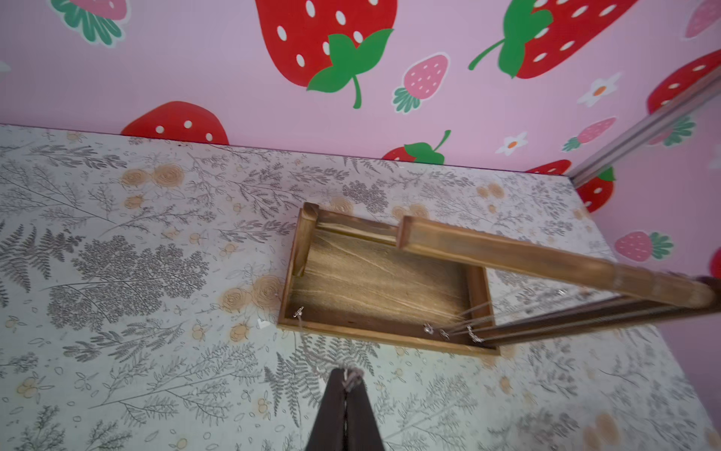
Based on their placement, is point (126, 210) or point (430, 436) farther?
point (126, 210)

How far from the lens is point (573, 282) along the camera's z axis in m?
0.141

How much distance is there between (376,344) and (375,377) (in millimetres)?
37

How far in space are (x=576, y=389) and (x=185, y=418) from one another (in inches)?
20.90

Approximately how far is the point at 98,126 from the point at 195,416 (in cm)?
40.7

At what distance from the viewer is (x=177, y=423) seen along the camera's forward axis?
258mm

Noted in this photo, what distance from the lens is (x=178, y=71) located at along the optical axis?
1.088ft

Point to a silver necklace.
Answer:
(353, 378)

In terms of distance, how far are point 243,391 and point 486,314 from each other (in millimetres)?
332

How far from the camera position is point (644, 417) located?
1.282ft

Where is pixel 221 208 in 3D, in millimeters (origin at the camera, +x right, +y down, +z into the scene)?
(-190, -36, 369)

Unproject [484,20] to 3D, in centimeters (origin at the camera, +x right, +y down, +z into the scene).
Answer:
(17.3, -26.1, 32.9)

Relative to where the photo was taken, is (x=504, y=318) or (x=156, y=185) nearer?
(x=156, y=185)

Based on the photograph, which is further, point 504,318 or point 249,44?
point 504,318

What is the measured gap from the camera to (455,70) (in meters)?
0.382

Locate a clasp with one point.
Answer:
(299, 312)

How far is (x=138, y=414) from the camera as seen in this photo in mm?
254

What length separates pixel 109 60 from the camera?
1.020 feet

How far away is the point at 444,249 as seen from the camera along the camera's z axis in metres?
0.124
